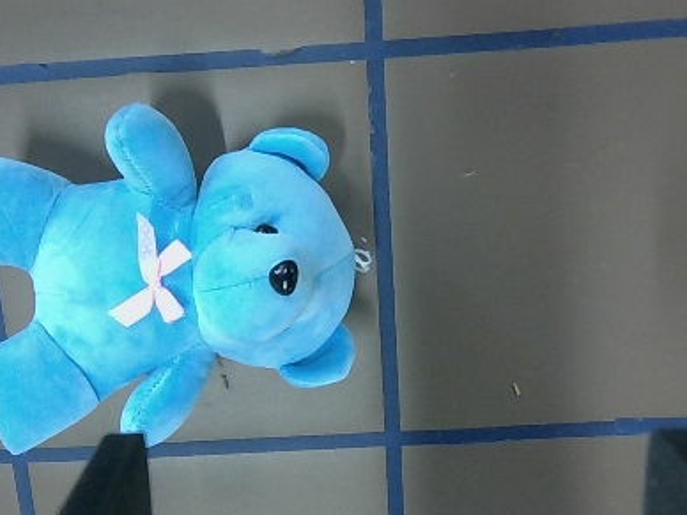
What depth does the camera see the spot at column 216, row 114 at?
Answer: Approx. 46.4 centimeters
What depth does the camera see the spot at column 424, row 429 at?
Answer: Approx. 49.7 centimeters
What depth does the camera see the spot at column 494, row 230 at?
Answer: Approx. 47.5 centimeters
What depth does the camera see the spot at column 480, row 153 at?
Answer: Approx. 46.7 centimeters
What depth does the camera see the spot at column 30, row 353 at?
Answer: Approx. 42.5 centimeters
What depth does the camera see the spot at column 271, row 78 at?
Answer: Approx. 46.0 centimeters
